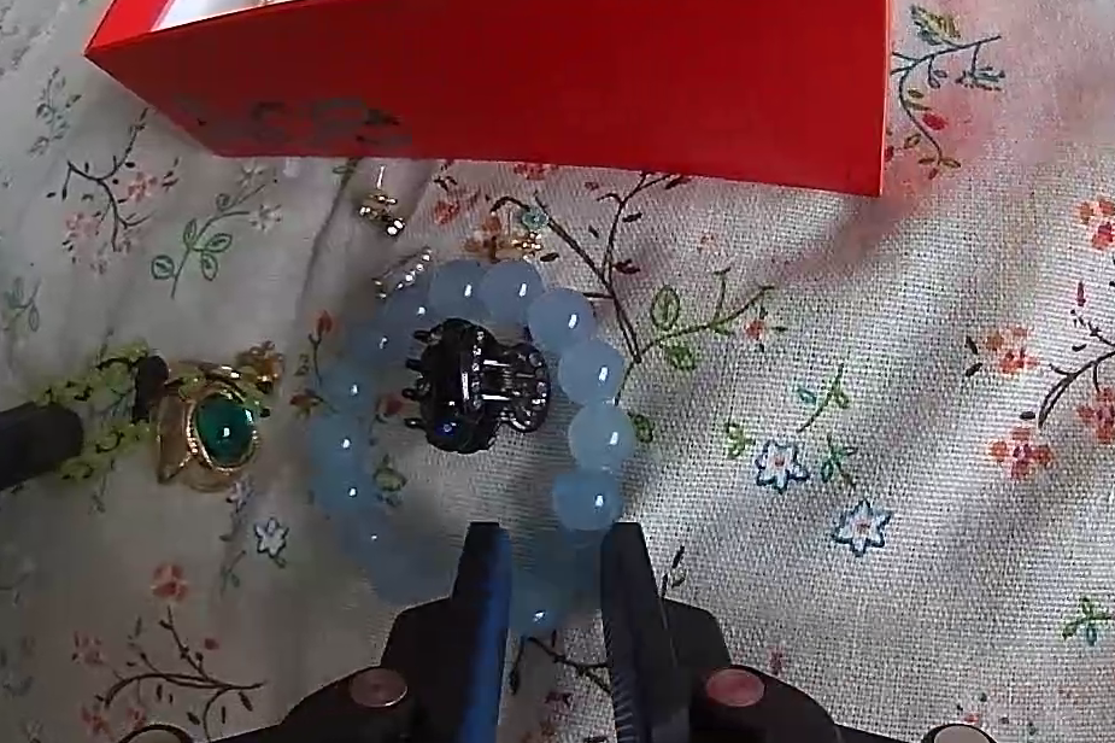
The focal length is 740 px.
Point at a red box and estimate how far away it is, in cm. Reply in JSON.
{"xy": [678, 66], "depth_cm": 10.7}
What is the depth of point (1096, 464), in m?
0.102
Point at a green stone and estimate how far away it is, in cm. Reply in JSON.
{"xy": [229, 432], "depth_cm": 15.6}
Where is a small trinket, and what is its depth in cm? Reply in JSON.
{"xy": [477, 382], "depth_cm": 12.9}
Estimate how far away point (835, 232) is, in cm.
12.7
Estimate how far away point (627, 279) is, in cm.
13.6
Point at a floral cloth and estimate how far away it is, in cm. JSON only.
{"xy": [1113, 443], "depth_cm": 10.2}
